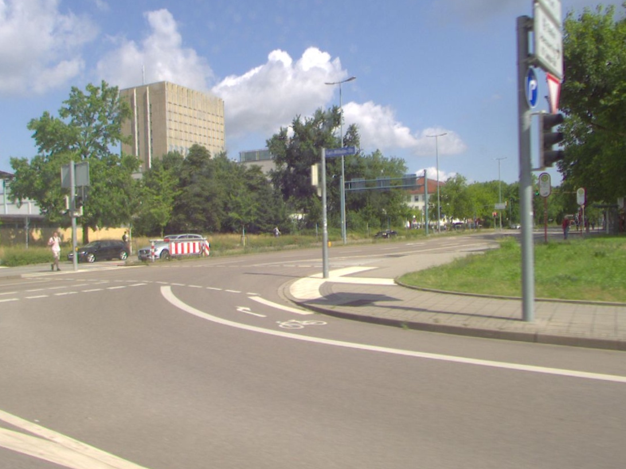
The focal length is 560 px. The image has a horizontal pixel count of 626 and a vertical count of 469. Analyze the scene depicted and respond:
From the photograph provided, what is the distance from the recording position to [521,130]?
9098mm

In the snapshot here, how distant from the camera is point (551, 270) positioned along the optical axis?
15.0m

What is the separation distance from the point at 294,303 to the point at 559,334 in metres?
5.53

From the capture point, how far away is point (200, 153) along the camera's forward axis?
6499 centimetres

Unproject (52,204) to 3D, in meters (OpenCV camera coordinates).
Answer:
(-24.54, -2.69, 51.29)

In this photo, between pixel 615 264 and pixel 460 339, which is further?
pixel 615 264

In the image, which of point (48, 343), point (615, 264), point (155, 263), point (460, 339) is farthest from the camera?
point (155, 263)

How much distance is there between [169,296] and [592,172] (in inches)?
2144

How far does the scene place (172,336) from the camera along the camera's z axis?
8.47 meters

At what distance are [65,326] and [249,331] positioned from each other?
10.4 ft

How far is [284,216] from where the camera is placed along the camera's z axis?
251 feet

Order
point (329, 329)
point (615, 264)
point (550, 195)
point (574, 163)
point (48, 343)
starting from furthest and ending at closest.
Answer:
1. point (574, 163)
2. point (550, 195)
3. point (615, 264)
4. point (329, 329)
5. point (48, 343)

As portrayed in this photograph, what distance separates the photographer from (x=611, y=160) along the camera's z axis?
169ft

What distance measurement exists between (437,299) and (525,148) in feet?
12.4

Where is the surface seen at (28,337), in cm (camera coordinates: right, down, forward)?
(-434, 151, 831)

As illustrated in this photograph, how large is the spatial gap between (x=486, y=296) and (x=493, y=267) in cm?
404

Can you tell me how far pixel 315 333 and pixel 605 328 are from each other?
13.9 ft

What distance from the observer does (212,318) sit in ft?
33.5

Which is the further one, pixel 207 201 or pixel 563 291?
pixel 207 201

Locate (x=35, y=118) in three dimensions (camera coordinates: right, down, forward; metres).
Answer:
(-23.88, -9.57, 46.91)

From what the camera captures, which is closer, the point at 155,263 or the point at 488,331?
the point at 488,331

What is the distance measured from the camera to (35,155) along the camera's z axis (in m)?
46.5

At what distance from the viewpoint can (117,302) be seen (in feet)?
39.3
